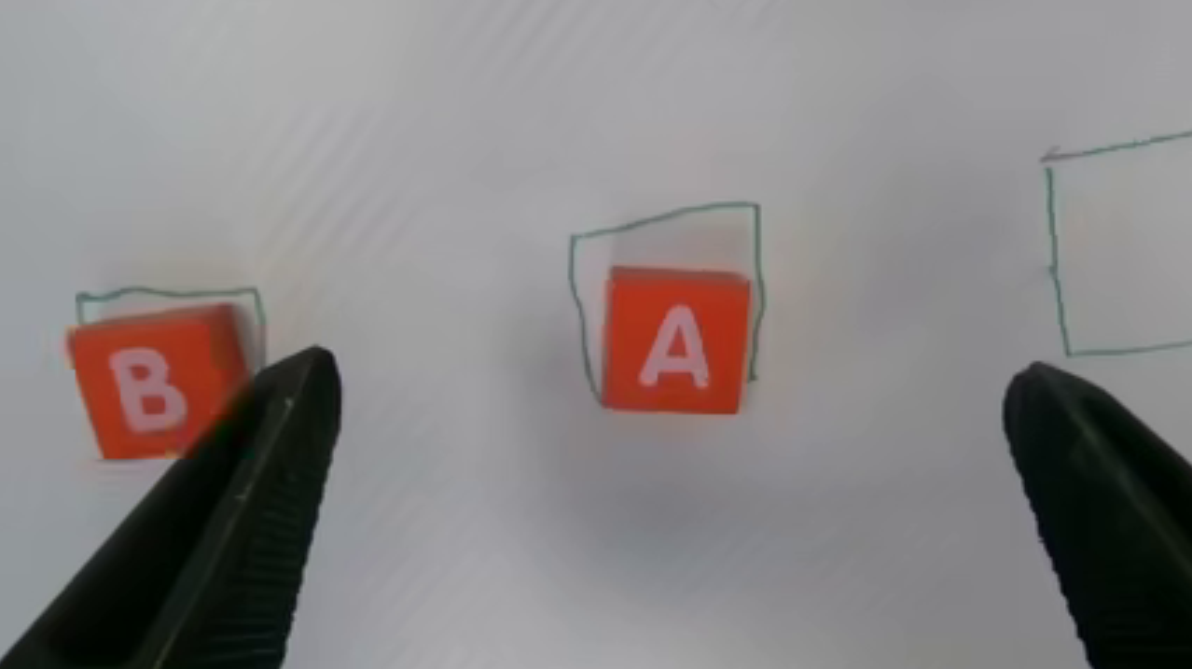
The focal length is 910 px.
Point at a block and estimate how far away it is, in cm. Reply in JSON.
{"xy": [160, 359], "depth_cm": 18.7}
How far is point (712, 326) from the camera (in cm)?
19.1
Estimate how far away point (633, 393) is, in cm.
19.6
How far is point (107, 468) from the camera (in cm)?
21.0
